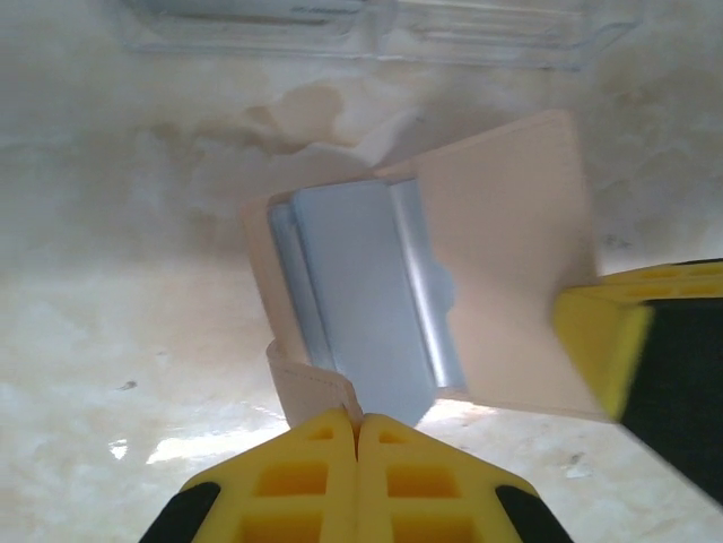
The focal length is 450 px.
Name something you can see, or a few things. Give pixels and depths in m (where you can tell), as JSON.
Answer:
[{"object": "clear box", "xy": [475, 40]}, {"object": "opened tan card holder", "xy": [508, 260], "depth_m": 0.157}]

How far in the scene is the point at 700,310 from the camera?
100 millimetres

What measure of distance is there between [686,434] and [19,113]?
0.762 ft

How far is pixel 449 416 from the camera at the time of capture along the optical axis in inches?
8.17

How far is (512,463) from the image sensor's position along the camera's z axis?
217 mm

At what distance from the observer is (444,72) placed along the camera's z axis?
0.624 feet

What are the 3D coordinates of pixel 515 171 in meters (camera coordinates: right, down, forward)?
(0.055, -0.035, 0.149)

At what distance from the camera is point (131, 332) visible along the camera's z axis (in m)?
0.176

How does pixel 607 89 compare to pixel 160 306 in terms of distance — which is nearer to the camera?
pixel 160 306

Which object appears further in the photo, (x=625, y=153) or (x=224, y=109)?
(x=625, y=153)

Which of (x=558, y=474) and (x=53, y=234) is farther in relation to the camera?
(x=558, y=474)

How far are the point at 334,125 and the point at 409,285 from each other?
0.073 m

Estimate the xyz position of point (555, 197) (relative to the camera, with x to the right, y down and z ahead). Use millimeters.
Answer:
(65, -25, 143)

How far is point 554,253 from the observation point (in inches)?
5.79

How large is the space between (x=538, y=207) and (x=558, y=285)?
0.088 feet

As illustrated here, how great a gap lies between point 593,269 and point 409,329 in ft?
0.214

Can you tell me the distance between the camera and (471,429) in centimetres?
21.0

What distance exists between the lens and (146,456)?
183mm
